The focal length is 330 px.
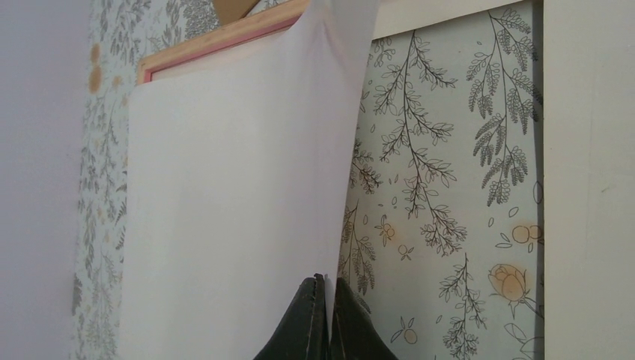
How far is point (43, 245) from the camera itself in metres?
0.437

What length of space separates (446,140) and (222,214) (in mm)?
196

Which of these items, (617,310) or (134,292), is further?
(134,292)

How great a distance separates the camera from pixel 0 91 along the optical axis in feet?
1.331

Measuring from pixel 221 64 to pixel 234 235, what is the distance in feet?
0.506

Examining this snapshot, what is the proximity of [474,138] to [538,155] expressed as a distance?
0.106ft

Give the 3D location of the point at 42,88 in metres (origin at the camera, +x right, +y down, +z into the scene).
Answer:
(-0.380, -0.124, 0.440)

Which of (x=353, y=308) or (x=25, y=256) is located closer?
(x=353, y=308)

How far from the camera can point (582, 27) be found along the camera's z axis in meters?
0.154

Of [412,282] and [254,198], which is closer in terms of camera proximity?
[412,282]

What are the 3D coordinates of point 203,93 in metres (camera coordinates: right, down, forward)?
(-0.109, -0.081, 0.305)

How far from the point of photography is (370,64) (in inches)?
8.71

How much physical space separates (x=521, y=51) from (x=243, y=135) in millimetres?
205

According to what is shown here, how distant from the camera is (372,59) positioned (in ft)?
0.723

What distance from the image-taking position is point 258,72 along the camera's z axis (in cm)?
26.9

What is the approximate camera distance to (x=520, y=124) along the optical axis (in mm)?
170

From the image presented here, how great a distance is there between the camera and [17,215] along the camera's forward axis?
0.416m

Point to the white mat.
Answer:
[587,188]
